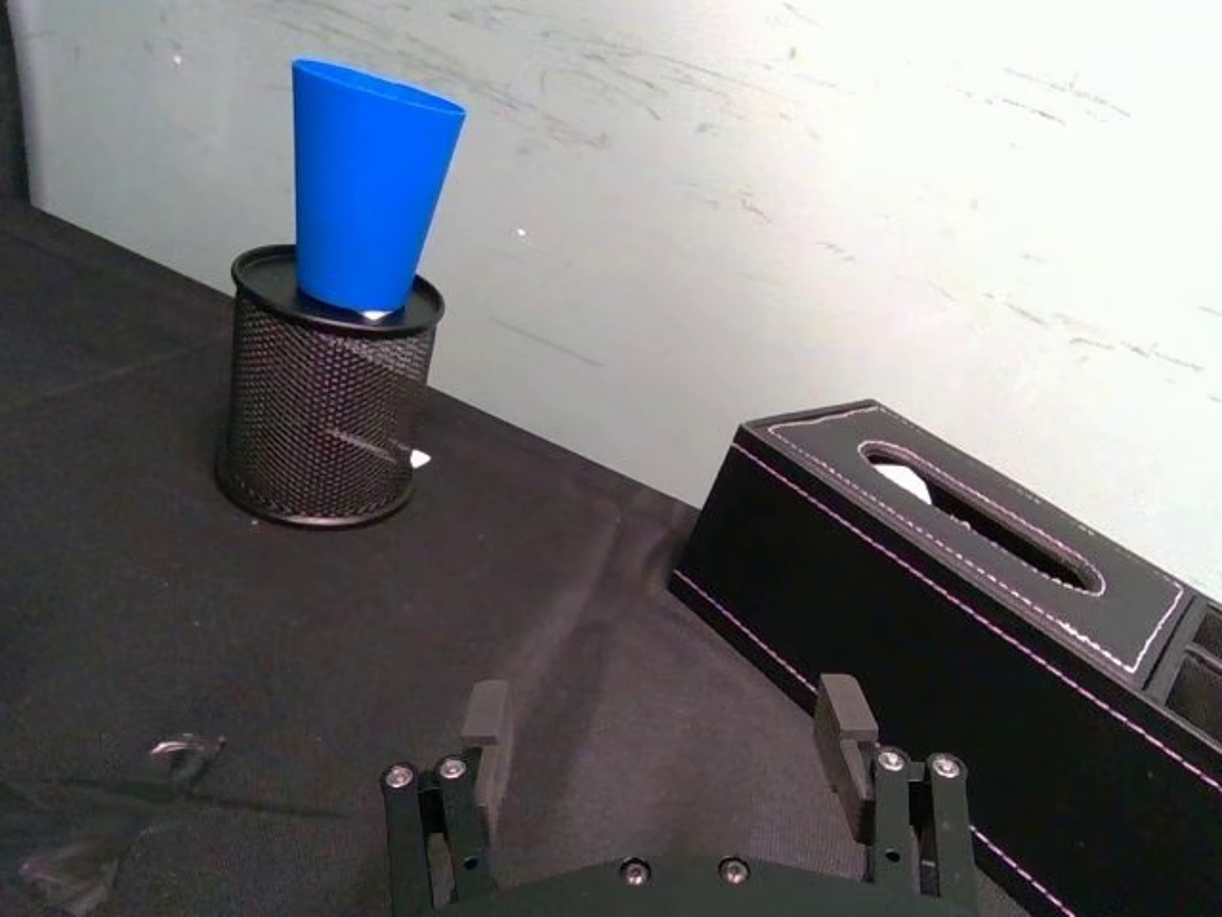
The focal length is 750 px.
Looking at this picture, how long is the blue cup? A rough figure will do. around 9 cm
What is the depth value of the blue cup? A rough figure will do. around 26 cm
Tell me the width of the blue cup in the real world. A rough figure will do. around 5 cm
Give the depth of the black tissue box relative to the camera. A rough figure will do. around 26 cm
